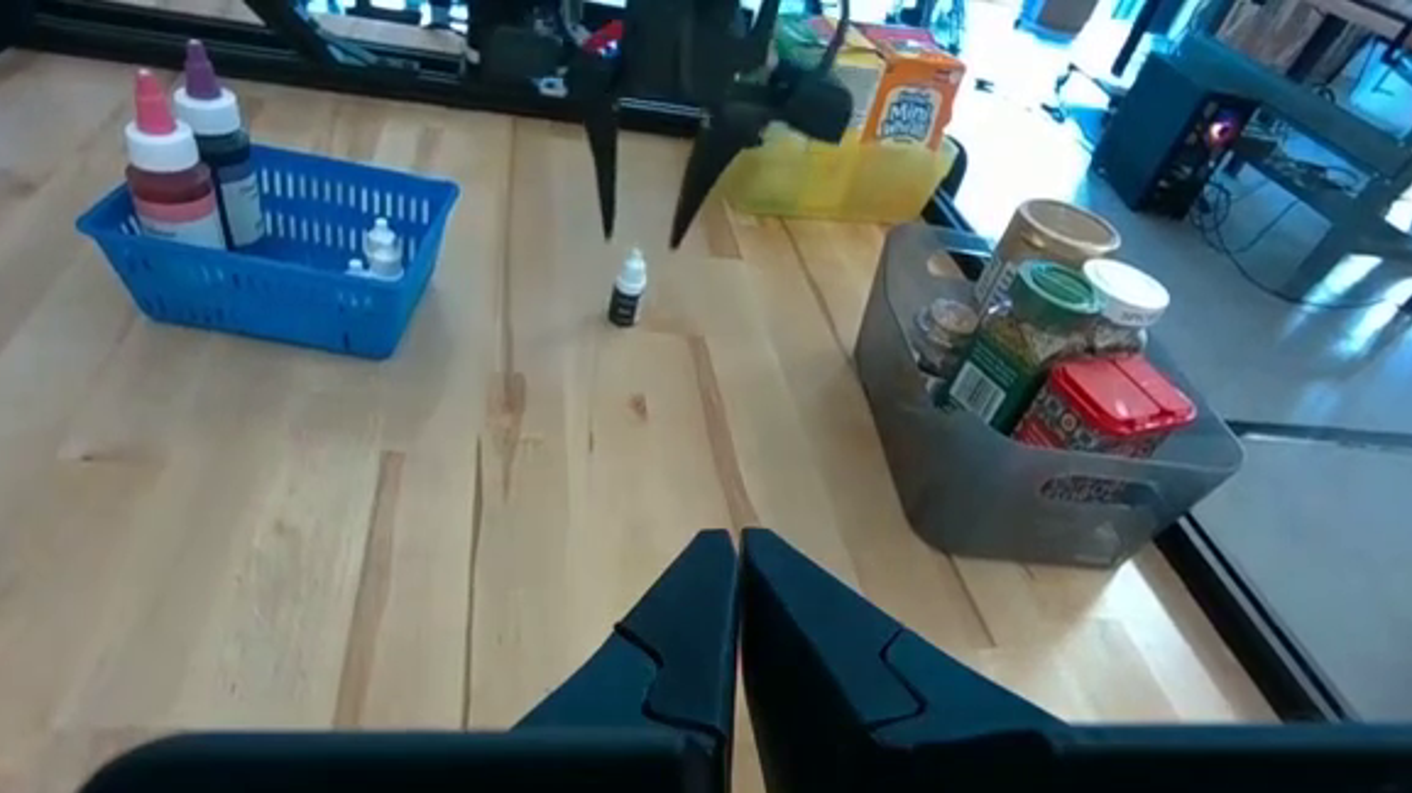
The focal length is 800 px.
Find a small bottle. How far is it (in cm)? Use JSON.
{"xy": [167, 172], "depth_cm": 35.8}
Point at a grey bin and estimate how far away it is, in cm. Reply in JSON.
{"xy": [987, 510], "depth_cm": 37.2}
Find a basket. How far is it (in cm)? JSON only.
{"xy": [275, 292], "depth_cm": 38.4}
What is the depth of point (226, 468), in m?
0.35
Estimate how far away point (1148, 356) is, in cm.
43.1
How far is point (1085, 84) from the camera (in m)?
3.82
